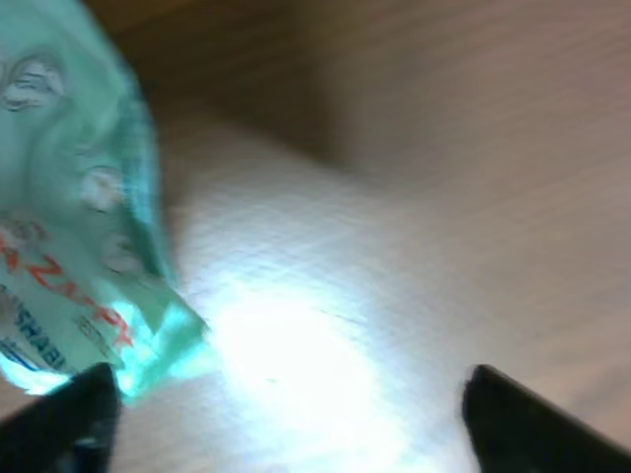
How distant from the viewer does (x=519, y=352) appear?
0.584 feet

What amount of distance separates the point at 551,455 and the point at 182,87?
119mm

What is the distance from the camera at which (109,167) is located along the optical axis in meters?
0.099

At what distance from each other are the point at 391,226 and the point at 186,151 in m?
0.072

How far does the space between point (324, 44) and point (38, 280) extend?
9.7 cm

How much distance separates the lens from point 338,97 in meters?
0.131

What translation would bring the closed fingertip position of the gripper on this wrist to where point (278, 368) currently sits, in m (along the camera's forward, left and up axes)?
(0.062, 0.007, -0.015)

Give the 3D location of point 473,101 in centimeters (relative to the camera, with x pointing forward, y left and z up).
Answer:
(14.0, -5.1, 4.3)

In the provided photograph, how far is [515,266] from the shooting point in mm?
164

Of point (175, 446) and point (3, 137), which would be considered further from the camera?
point (175, 446)

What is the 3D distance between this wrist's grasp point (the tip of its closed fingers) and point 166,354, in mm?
29

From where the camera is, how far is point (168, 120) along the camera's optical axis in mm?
122

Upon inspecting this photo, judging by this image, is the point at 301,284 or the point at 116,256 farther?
the point at 301,284

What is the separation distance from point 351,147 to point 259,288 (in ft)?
0.182

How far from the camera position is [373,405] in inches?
6.74

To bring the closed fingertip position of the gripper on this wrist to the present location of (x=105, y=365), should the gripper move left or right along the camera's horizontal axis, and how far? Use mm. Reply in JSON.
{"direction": "left", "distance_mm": 39}

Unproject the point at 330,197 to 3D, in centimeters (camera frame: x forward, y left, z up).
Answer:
(14.0, -0.5, 1.3)

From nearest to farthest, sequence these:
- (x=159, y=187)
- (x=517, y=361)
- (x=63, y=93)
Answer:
(x=63, y=93)
(x=159, y=187)
(x=517, y=361)

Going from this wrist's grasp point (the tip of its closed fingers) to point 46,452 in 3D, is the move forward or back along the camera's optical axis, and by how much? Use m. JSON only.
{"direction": "back", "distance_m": 0.028}

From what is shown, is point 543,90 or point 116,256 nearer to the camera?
point 116,256

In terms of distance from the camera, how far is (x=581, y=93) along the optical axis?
14.7 centimetres

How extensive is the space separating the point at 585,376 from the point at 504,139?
116 millimetres

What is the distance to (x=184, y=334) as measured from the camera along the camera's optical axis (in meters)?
0.098

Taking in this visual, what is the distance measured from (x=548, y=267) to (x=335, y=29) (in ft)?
0.386

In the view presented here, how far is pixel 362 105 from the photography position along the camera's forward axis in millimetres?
133

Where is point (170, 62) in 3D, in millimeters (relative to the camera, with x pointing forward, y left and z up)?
(117, 41, 49)

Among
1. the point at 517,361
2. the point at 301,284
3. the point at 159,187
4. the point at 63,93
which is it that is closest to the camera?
the point at 63,93
